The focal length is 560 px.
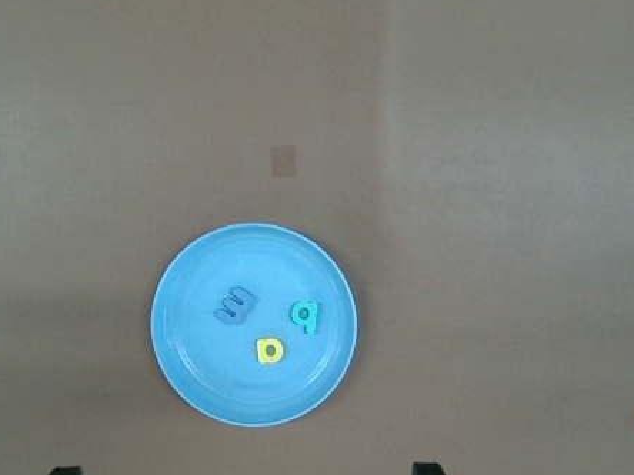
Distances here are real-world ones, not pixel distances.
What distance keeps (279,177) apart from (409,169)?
128mm

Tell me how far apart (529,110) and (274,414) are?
388mm

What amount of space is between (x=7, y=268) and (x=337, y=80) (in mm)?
379

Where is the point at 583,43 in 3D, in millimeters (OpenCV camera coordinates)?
(257, -188, 558)

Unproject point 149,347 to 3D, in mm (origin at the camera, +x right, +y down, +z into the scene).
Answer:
(-170, 111, 545)

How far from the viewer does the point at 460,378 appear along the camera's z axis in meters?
0.559

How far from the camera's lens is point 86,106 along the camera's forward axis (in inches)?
21.21

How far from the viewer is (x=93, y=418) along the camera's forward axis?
1.785 feet

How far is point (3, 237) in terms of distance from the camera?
53.7 centimetres

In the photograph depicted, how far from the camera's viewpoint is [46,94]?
0.537 m

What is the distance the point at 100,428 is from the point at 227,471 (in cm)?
13.8

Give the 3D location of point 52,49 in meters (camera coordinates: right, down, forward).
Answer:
(-0.260, -0.185, 0.536)

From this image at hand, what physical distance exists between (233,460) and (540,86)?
18.95 inches

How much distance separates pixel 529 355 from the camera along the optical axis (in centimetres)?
56.1

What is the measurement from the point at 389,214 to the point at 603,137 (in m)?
0.223

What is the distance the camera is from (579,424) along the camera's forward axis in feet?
1.851

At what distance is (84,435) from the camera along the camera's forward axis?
544 millimetres

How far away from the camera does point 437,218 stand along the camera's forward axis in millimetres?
555
